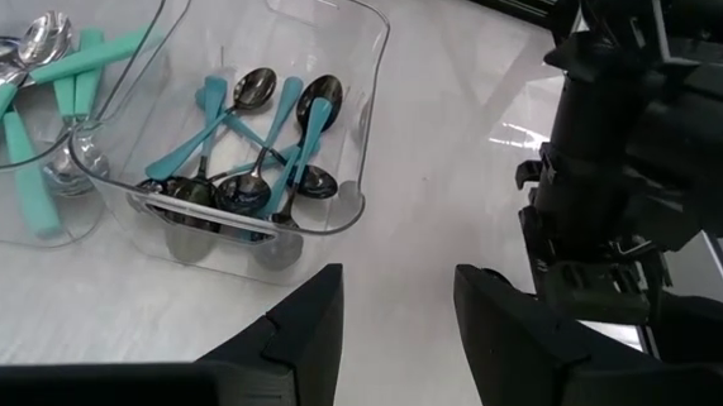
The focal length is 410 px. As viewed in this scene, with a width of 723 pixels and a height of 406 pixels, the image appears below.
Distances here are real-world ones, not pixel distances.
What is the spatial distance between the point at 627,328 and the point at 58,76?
55.5cm

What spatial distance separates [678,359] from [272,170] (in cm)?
41.9

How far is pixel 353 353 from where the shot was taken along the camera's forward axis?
299mm

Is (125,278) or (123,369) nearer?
(123,369)

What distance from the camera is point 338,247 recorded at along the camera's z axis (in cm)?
34.6

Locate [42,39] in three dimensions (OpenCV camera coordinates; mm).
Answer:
(-282, -144, 362)

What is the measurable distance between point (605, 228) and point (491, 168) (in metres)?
0.197

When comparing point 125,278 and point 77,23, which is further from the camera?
point 77,23

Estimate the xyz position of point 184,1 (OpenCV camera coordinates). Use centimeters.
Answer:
(-20.3, -23.0, 47.0)

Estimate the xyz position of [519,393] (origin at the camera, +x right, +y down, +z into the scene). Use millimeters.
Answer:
(28, 34, 71)

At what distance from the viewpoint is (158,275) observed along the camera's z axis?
29.1 centimetres

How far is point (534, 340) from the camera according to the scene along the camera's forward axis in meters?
0.065

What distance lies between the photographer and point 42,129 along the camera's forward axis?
12.80 inches

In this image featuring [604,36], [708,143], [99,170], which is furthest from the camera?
[99,170]

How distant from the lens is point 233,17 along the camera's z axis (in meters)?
0.479

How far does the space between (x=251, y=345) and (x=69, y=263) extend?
0.929 ft

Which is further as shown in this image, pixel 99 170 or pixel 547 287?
pixel 99 170

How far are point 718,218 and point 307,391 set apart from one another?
225 mm

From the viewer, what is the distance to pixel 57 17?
1.258ft

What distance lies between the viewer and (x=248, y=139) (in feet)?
1.244

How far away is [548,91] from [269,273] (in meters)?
0.484

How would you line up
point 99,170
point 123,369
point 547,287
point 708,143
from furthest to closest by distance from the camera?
point 99,170, point 547,287, point 708,143, point 123,369

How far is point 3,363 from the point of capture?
0.238m
